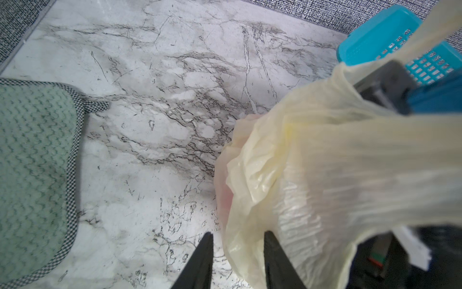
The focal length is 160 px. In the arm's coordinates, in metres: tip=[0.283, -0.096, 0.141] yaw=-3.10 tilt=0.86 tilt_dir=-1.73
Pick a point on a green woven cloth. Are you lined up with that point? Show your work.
Green woven cloth: at (44, 146)
Going straight down, the gripper lands at: (228, 234)
Gap right in the image ≈ -0.206 m
Gap up in the image ≈ 0.085 m
Image right, in the arm's axes = (cos(yaw), sin(yaw)) = (cos(-3.10), sin(-3.10)) = (-0.999, -0.042)
Image up, in the arm's axes = (-sin(yaw), cos(yaw)) = (0.042, -0.999)
Move = gap right × image right + gap up × image up = -0.206 × (-0.999, -0.042) + 0.085 × (0.042, -0.999) = (0.209, -0.076) m
New position = tip + move = (0.283, -0.096) + (0.209, -0.076) = (0.492, -0.172) m
Length of the move = √(0.209² + (-0.076)²) = 0.222 m
Lined up (within 0.02 m)? 0.222 ≥ 0.02, so no
